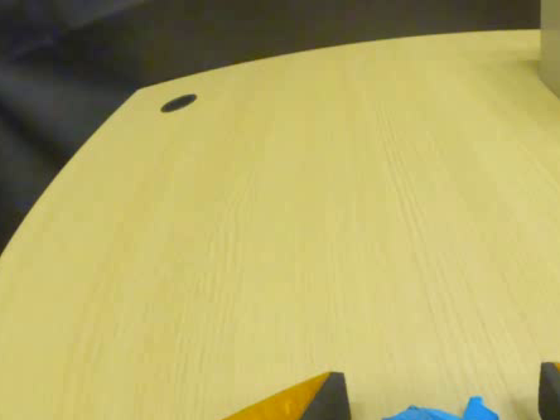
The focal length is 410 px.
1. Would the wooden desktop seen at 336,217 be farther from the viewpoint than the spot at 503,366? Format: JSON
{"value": true}
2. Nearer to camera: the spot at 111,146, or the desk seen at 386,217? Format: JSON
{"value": "desk seen at 386,217"}
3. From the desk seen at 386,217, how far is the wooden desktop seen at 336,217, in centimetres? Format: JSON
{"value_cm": 3.5}
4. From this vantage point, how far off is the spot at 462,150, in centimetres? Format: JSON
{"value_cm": 30.3}
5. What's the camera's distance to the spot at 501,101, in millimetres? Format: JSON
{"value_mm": 358}
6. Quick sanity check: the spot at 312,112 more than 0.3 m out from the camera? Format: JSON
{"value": true}
